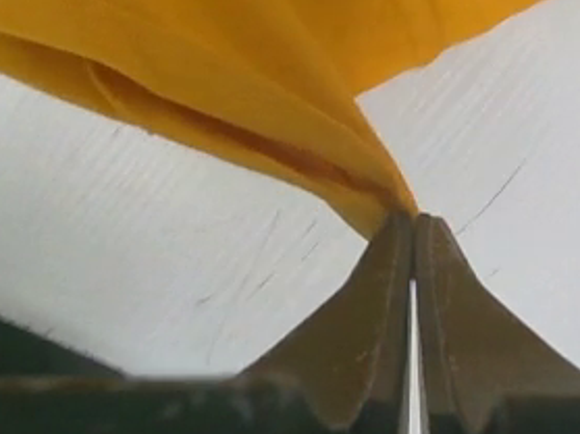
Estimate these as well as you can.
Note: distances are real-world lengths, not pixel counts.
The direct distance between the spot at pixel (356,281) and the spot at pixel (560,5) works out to 8.8 in.
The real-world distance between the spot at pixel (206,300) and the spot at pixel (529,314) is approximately 5.8 in.
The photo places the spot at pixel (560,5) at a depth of 11.4 in.
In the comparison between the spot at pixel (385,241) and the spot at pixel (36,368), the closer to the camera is the spot at pixel (385,241).
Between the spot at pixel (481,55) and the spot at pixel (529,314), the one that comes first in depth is the spot at pixel (481,55).
